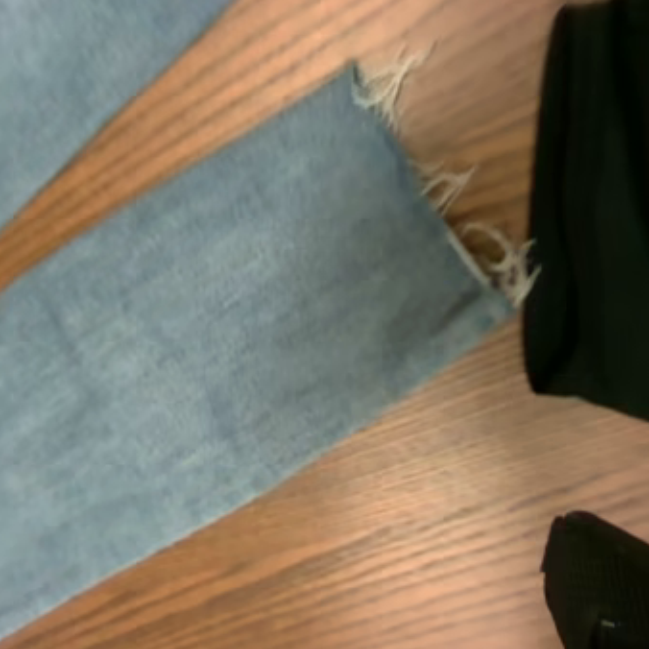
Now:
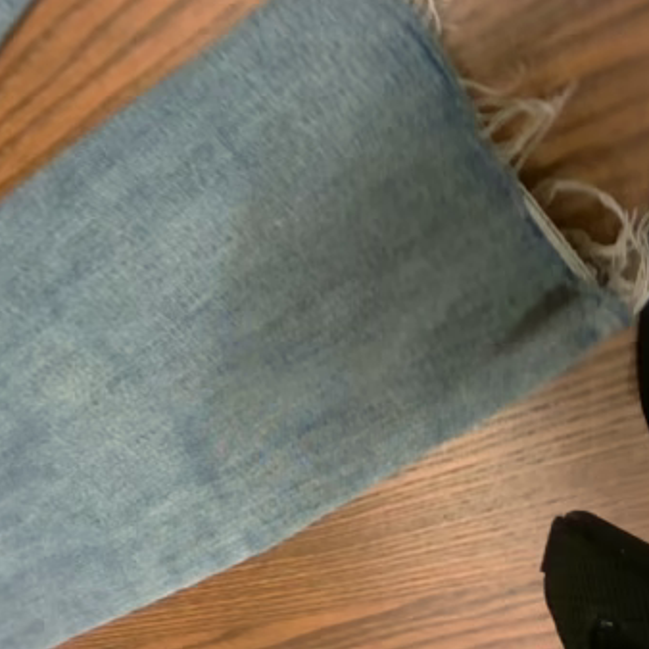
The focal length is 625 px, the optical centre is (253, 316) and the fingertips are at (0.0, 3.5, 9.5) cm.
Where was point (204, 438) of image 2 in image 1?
[227, 402]
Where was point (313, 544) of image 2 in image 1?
[303, 486]
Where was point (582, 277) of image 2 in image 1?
[483, 283]
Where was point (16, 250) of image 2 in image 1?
[101, 261]
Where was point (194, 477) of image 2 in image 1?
[217, 433]
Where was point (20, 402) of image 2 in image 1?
[89, 375]
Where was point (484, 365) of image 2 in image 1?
[425, 342]
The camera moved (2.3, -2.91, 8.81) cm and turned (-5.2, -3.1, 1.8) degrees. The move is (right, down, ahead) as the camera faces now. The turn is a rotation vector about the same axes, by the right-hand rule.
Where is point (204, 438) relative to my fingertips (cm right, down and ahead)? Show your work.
Match in image 1: (227, 402)
Lens distortion: small
Corrected for the turn = (227, 402) rotated by (5.2, 3.1, -1.8) degrees = (263, 345)
Disparity in y = 345 - 438 = -93 px
Pixels from centre = 345 - 316 = 29 px
Depth = (focal length * move down - pixels from centre * move ahead) / disparity = (625 * (-2.91) - 29 * 8.81) / (-93) = (-1818.75 - 255.49) / (-93) = -2074.24 / (-93) = 22.3 cm
Right of the camera = (x - centre x) * depth / focal length = (204 - 253) * 22.3 / 625 = -1.7 cm
Down from the camera = (y - centre y) * depth / focal length = (438 - 316) * 22.3 / 625 = 4.4 cm
Offset = (right, down, depth) - fingertips = (-1.7, 4.4, 22.3) - (0.0, 3.5, 9.5) = (-1.7, 0.9, 12.8) cm
Between the fingers? no
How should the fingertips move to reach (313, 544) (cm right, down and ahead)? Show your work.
Match in image 1: (303, 486)
Lens distortion: small
Corrected for the turn = (303, 486) rotated by (5.2, 3.1, -1.8) degrees = (340, 425)
Disparity in y = 425 - 544 = -119 px
Pixels from centre = 425 - 316 = 109 px
Depth = (focal length * move down - pixels from centre * move ahead) / disparity = (625 * (-2.91) - 109 * 8.81) / (-119) = (-1818.75 - 960.29) / (-119) = -2779.04 / (-119) = 23.4 cm
Right of the camera = (x - centre x) * depth / focal length = (313 - 253) * 23.4 / 625 = 2.2 cm
Down from the camera = (y - centre y) * depth / focal length = (544 - 316) * 23.4 / 625 = 8.5 cm
Offset = (right, down, depth) - fingertips = (2.2, 8.5, 23.4) - (0.0, 3.5, 9.5) = (2.2, 5.0, 13.9) cm
Between the fingers? no
